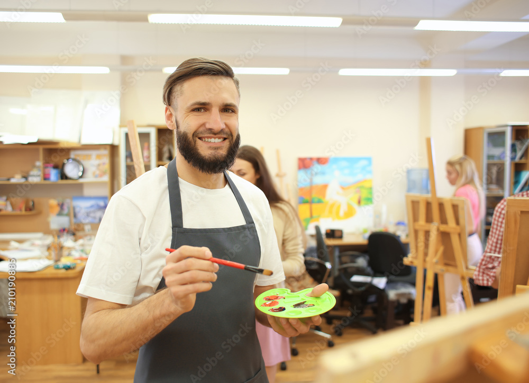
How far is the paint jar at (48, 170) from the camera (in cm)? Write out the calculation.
Edges: (48, 163), (47, 180)
Real size ≈ 26.1 cm
Apparent size = √((48 − 47)² + (180 − 163)²) = 17 px
Focal length ≈ 340 px
Depth = focal length × real size ÷ apparent size = 340 × 26.1 ÷ 17 = 522.0 cm
